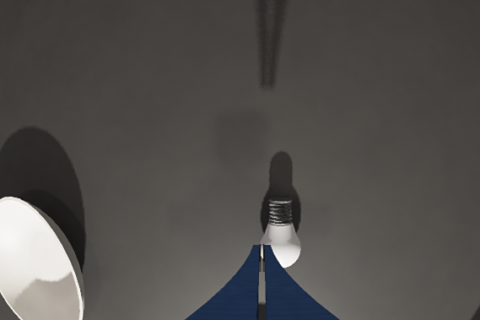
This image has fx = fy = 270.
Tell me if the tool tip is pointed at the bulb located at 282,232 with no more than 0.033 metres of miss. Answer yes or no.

Yes

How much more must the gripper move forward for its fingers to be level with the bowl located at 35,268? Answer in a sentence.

Depth-wise, along the approach, the bowl located at 35,268 lies in front of the fingers by 6.5 centimetres.

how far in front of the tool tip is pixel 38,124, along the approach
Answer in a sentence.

Along the gripper's pointing direction, pixel 38,124 lies ahead of the fingertips by 6.8 centimetres.

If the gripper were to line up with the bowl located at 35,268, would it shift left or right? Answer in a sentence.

Aligning the TCP with the bowl located at 35,268 requires a shift to the left.

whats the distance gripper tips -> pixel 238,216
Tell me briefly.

The separation between the fingertips and pixel 238,216 measures 6.7 centimetres.

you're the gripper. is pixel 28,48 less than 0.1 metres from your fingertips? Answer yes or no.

No

